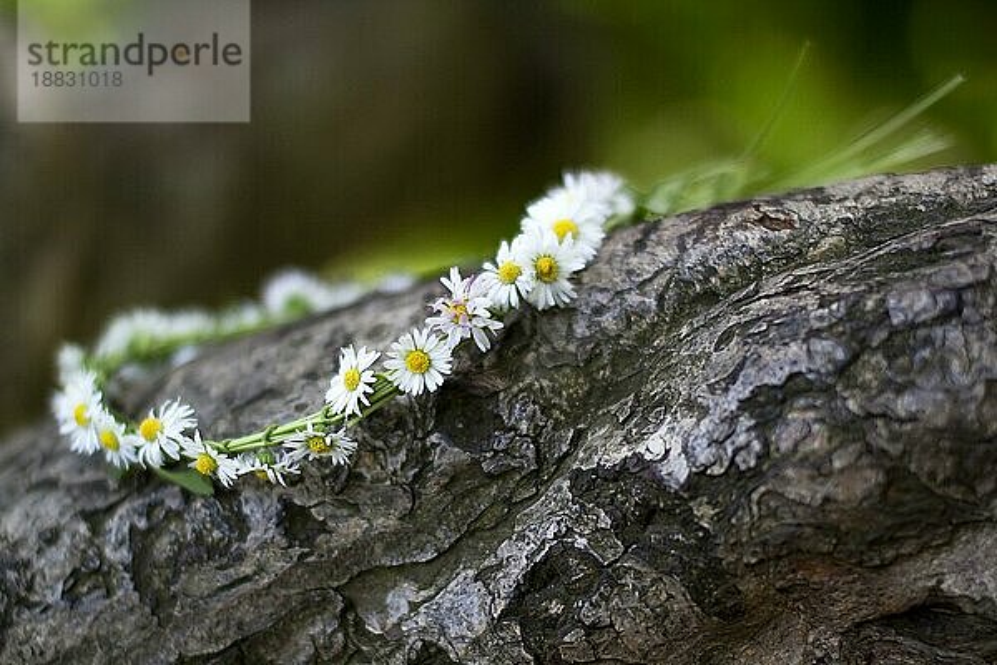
### I want to know how far the daisy flower crown is from the camera. [inches] Tell me briefly.
Looks like 17.1 in.

